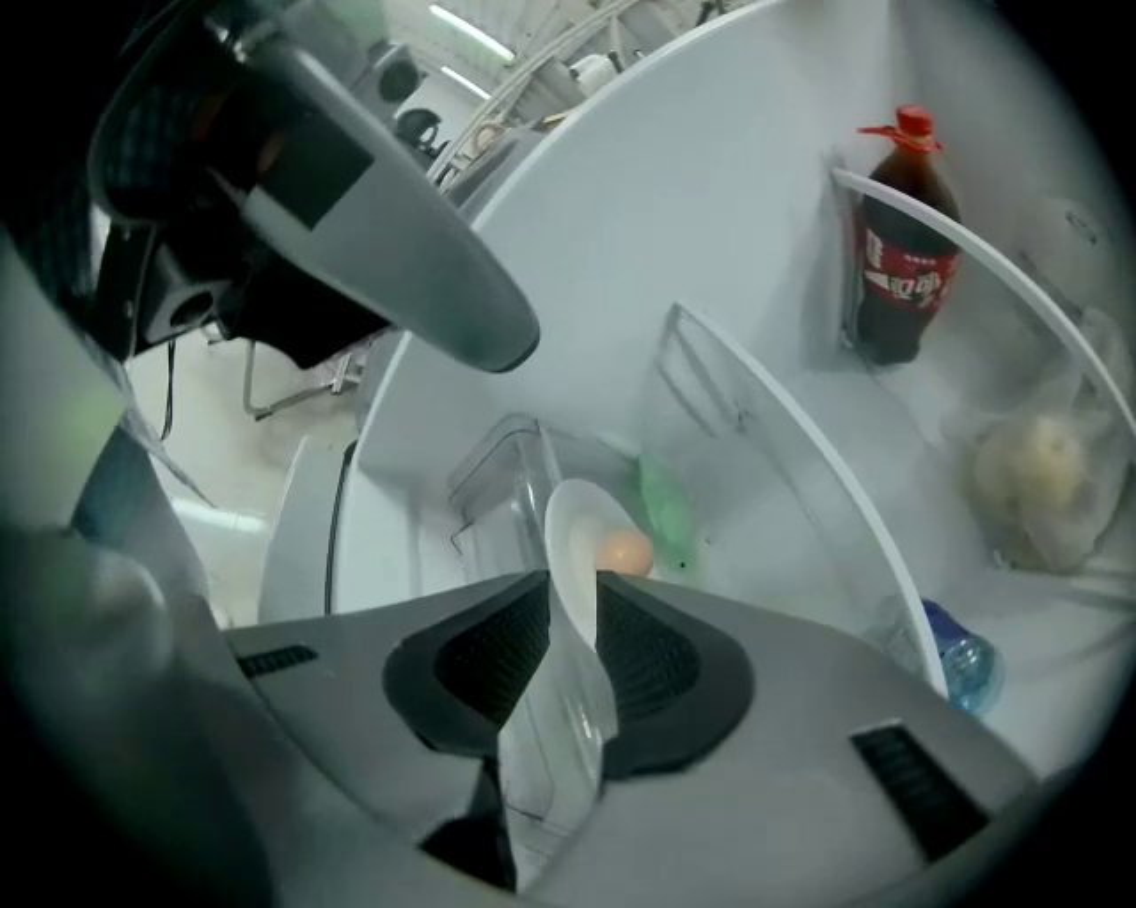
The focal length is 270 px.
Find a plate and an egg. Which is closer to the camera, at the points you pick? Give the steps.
Plate: pixel (574, 524), depth ≈ 20.1 cm
Egg: pixel (622, 554), depth ≈ 17.8 cm
Comparison: 17.8 < 20.1
Closer to the camera: egg
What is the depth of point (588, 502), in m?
0.234
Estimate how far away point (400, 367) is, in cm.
17.6
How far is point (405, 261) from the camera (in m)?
0.042
